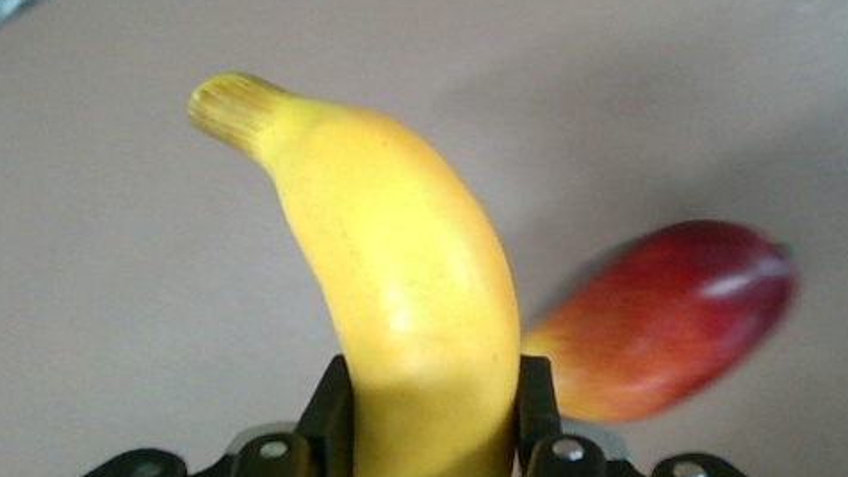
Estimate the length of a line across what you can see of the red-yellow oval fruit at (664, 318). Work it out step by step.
Real size ≈ 6.1 cm
Edge pixels: (618, 257), (710, 379)
Size in the image = sqrt((710 - 618)^2 + (379 - 257)^2) = 153 px
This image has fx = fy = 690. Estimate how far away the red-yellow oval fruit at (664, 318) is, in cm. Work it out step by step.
Distance from the camera = focal length * real size / size in the image = 690 * 6.1 / 153 = 27.5 cm
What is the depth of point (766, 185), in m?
0.33
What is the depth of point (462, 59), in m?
0.34
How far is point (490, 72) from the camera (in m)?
0.34
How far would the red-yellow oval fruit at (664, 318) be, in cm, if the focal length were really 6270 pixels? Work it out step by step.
Distance from the camera = focal length * real size / size in the image = 6270 * 6.1 / 153 = 250.0 cm
